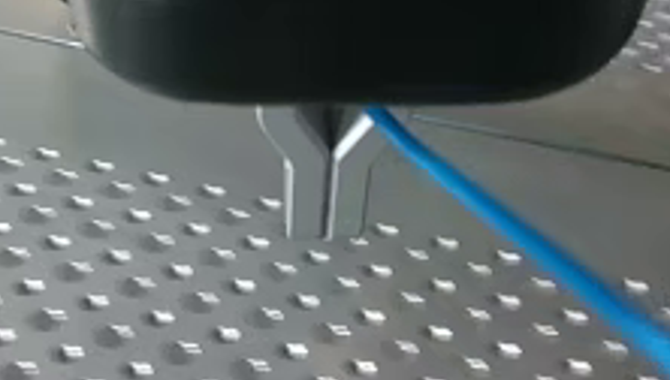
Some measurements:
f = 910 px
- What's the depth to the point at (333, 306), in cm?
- Depth: 27.9 cm.
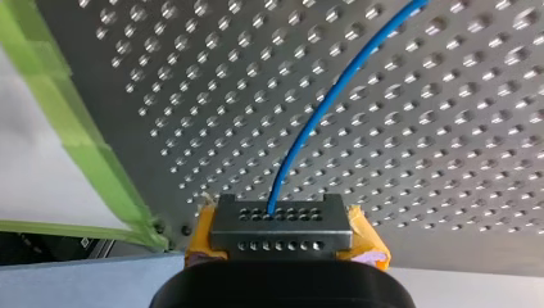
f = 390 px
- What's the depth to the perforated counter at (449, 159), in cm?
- Depth: 25.6 cm.
